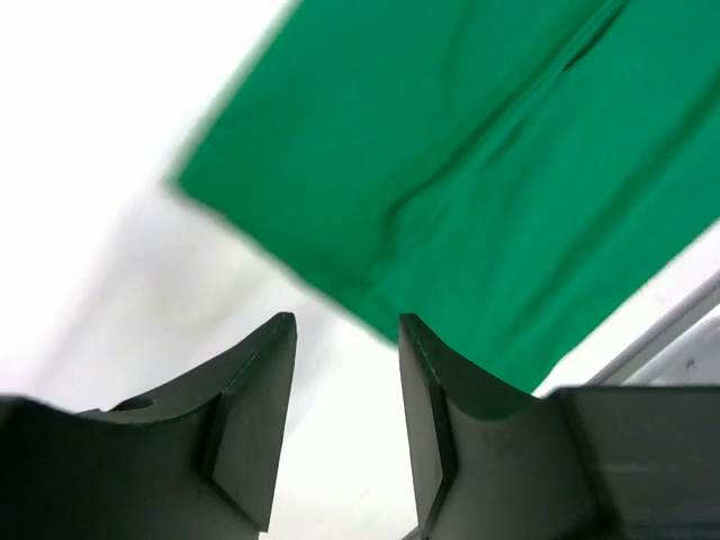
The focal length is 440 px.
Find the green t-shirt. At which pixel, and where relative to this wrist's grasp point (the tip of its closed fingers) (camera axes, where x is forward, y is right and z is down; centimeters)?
(484, 146), offset (4.6, 6.0, -7.4)

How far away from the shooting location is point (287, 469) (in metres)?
0.278

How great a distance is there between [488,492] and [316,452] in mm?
236

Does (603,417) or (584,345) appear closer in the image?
(603,417)

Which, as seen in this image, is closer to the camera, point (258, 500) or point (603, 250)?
point (258, 500)

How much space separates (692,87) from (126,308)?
283 millimetres

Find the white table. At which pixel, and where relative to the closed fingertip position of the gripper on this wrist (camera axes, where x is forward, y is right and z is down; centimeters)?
(101,225), offset (4.0, -10.8, -3.8)

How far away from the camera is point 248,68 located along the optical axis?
0.558 ft

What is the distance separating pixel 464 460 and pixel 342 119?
0.508ft

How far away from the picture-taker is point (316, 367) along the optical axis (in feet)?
0.799

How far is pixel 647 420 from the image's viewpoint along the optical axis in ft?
0.111

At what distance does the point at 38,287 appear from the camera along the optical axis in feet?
0.647

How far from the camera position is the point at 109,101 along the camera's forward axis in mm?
168

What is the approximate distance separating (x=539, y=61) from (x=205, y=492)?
195mm

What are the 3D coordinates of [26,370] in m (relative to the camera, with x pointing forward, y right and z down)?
(0.216, -0.167, 0.047)

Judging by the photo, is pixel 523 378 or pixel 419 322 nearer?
pixel 419 322

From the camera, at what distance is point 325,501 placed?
298 millimetres

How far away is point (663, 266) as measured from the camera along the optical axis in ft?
0.803

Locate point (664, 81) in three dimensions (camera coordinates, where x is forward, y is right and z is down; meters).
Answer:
(0.195, 0.135, -0.088)
